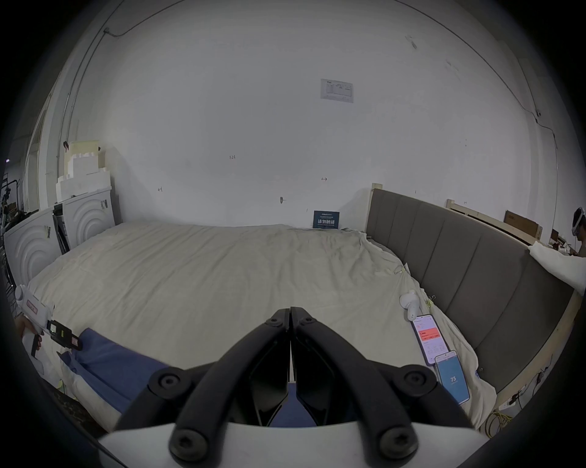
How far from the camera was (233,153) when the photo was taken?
1018 millimetres

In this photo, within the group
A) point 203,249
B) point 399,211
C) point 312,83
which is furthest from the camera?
point 312,83

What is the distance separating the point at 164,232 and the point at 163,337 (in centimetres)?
86.4

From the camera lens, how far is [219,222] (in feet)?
3.85

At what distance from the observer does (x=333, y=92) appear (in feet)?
2.87

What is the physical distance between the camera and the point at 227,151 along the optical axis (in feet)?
3.31

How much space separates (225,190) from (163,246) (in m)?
0.56

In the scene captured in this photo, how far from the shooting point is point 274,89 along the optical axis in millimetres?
868

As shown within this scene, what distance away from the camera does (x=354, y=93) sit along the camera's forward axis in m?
0.87

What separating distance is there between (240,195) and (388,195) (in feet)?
2.98

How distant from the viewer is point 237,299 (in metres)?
0.47

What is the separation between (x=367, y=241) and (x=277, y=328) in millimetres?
874

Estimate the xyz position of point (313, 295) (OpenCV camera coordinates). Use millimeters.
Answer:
(61, 186, 506)

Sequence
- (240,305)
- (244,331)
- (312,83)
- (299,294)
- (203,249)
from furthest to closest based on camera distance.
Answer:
(312,83), (203,249), (299,294), (240,305), (244,331)

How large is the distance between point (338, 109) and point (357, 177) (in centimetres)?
48.4

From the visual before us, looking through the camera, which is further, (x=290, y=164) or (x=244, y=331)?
(x=290, y=164)

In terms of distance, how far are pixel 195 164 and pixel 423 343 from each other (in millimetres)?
1470

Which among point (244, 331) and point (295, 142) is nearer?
point (244, 331)

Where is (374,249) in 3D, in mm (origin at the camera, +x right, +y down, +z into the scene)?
(389, 70, 775)

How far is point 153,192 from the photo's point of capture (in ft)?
3.55

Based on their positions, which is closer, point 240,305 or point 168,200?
point 240,305

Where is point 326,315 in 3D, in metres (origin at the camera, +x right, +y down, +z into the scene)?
(0.090, 0.218, 0.429)

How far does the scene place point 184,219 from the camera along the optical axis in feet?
3.81
